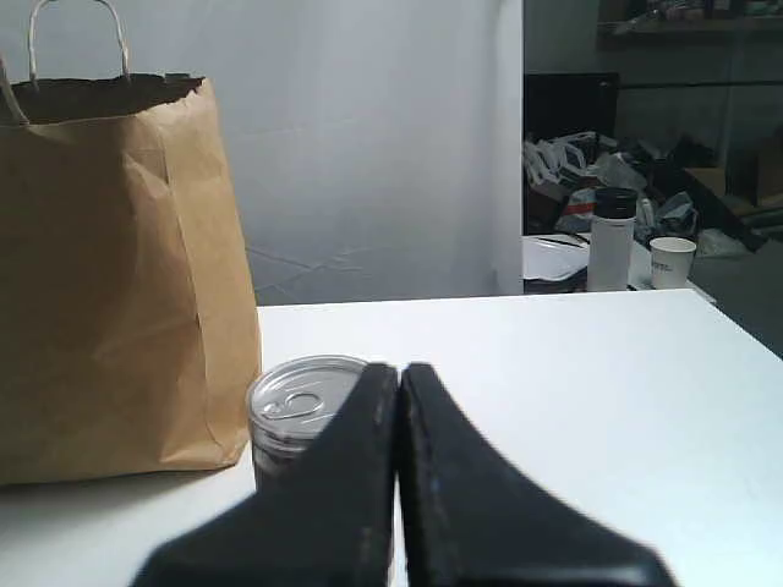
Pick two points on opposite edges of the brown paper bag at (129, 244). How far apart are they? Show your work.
Real span ≈ 29.9 cm
Edges: (129, 76), (129, 472)
Span in pixels = 472 − 76 = 396 px
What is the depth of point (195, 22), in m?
0.857
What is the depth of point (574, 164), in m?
3.746
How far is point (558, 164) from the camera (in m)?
3.719
